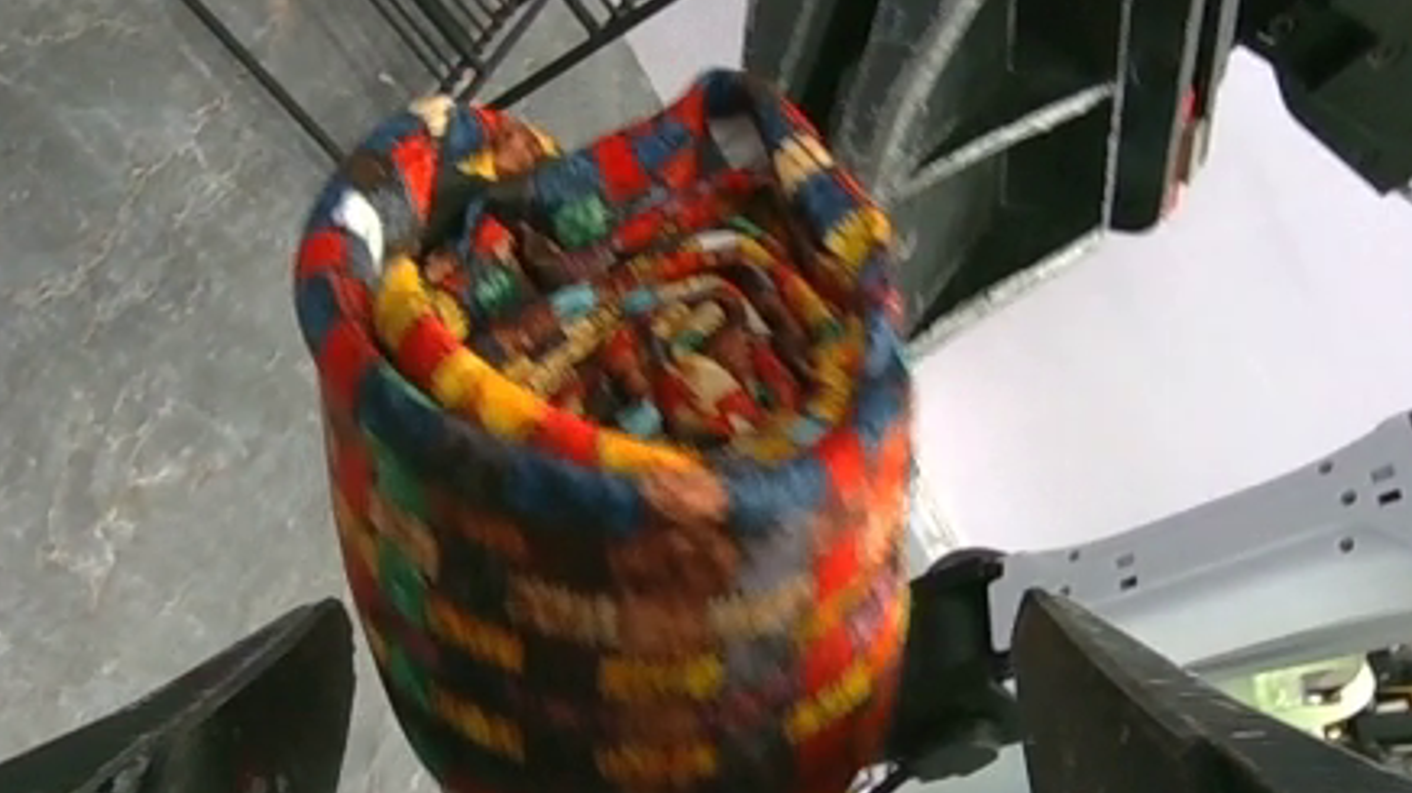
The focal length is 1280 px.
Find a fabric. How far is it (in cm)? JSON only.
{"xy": [616, 360], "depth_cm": 12.7}
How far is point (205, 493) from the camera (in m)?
0.419
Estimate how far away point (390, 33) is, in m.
0.566
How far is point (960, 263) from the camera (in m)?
0.187
